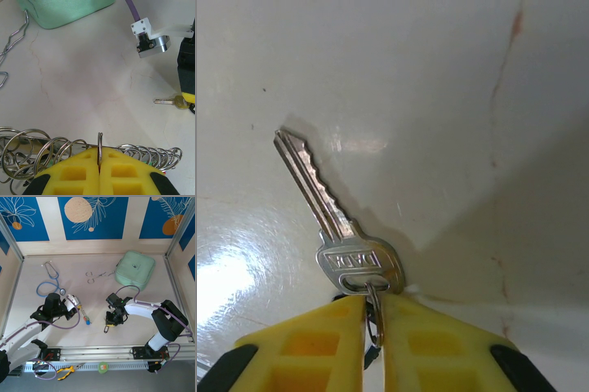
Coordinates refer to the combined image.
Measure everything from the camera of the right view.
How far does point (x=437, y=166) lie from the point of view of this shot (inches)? 2.6 in
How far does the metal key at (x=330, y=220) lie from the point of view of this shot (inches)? 3.3 in
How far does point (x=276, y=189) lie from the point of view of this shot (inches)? 3.4 in
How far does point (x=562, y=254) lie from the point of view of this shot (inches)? 2.7 in
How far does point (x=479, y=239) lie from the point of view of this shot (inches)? 2.8 in
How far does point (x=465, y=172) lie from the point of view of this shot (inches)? 2.5 in
